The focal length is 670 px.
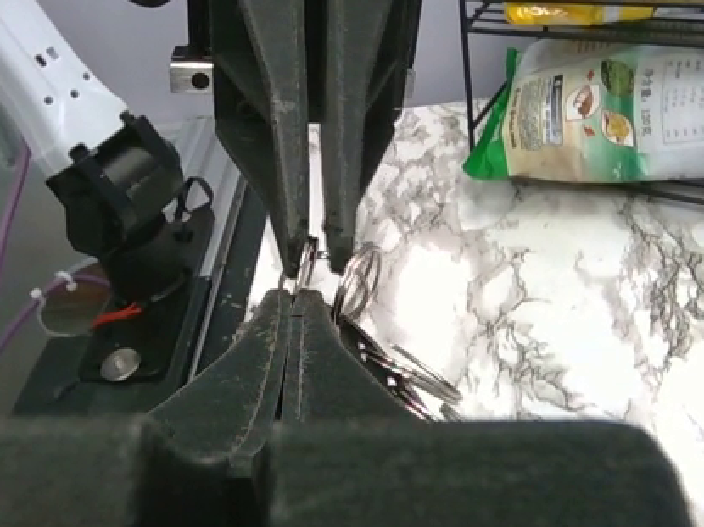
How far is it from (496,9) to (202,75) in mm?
383

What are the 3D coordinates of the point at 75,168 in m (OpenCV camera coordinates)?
(-0.186, -0.064, 0.436)

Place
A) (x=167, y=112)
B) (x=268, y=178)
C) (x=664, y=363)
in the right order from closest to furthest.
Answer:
(x=268, y=178) < (x=664, y=363) < (x=167, y=112)

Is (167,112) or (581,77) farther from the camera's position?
(167,112)

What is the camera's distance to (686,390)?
41.1cm

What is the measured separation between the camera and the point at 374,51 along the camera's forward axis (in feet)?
0.518

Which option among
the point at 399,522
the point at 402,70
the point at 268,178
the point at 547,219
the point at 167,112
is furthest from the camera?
the point at 167,112

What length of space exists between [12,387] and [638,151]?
0.503 metres

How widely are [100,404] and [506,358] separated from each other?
285mm

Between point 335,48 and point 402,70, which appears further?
point 402,70

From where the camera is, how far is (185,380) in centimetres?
49.0

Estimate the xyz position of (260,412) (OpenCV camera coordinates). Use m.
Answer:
(-0.011, 0.018, 0.083)

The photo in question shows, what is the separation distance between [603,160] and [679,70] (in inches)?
3.18

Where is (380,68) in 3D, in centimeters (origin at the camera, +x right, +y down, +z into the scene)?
(0.8, -5.4, 18.2)

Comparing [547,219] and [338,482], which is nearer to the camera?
[338,482]

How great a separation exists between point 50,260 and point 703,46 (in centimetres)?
56.4

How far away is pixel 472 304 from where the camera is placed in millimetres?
490

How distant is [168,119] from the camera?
2.562 feet

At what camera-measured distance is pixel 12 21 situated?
41.1 cm

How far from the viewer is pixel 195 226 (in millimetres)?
610

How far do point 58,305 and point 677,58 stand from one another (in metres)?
0.527

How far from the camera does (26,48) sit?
0.416 m

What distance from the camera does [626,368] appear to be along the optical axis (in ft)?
1.405
